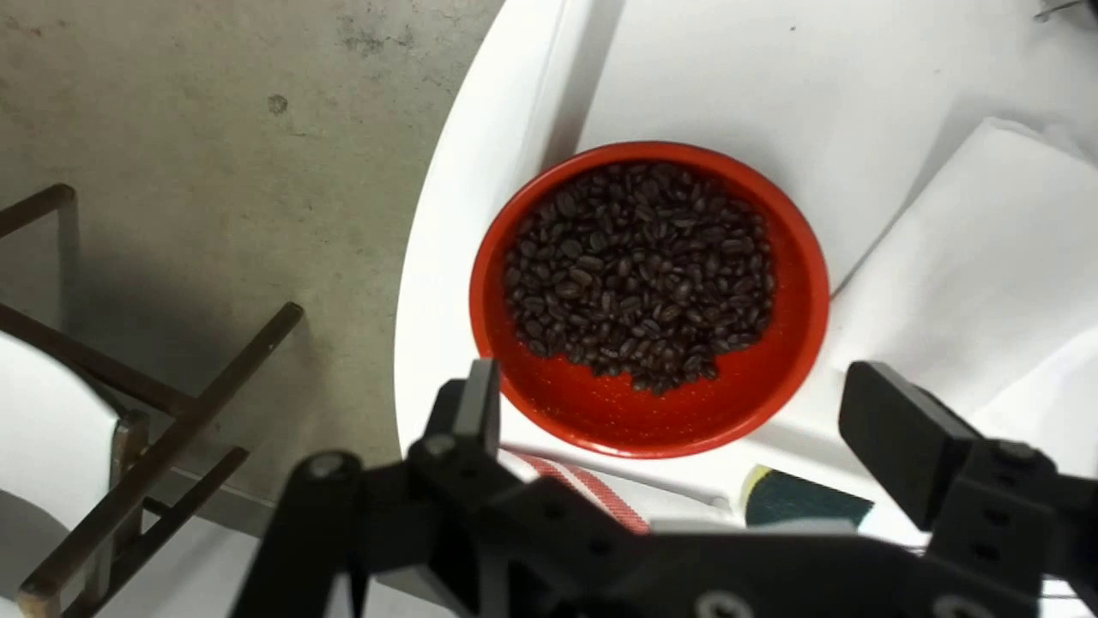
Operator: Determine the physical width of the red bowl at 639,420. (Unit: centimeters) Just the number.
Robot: 16
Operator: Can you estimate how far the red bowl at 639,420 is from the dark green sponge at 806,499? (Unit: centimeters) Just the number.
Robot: 12
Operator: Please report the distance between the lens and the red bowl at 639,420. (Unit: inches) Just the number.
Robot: 13
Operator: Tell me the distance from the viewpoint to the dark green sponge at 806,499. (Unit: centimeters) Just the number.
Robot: 37
